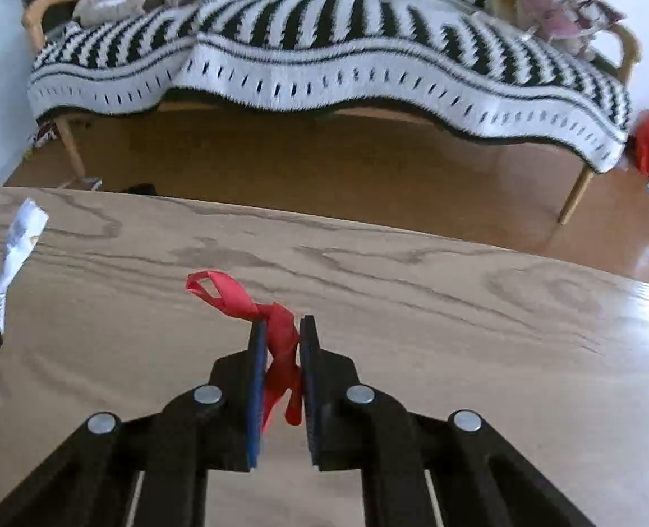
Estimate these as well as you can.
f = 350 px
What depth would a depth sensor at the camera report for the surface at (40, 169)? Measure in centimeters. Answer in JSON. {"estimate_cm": 99.4}
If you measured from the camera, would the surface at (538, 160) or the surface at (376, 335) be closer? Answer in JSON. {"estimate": "surface at (376, 335)"}
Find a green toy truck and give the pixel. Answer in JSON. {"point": null}
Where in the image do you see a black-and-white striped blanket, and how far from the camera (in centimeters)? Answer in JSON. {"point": [338, 46], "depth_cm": 56.9}
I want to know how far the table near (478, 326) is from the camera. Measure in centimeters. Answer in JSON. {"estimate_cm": 22.7}
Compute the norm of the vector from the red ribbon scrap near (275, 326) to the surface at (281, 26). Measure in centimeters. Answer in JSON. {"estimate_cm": 66.9}
